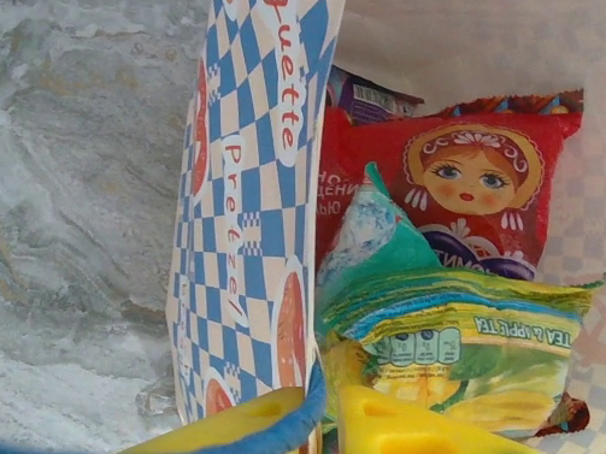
the green-yellow packet at pixel <463, 359>-the teal packet at pixel <374, 240> closer to camera: The green-yellow packet.
farther object (pixel <9, 17> | the red packet at pixel <471, 180>): Pixel <9, 17>.
pixel <130, 395> or pixel <213, 289> farther away: Pixel <130, 395>.
closer one (pixel <305, 301>, pixel <121, 217>): Pixel <305, 301>.
depth of pixel <468, 248>: 225 mm.
pixel <0, 184> depth (from camera): 285 mm.
